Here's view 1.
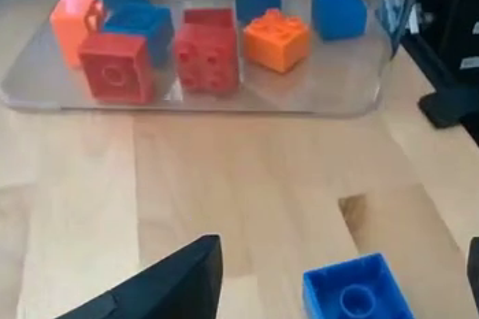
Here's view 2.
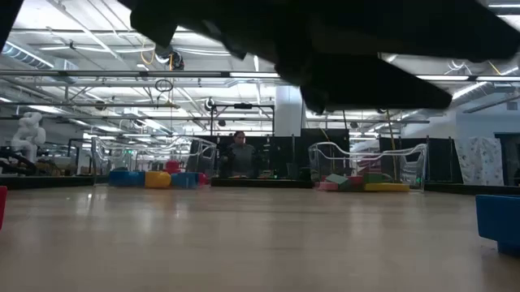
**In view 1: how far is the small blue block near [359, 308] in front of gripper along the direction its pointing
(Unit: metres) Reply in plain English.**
0.043 m from the fingertips.

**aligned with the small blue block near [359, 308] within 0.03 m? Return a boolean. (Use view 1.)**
false

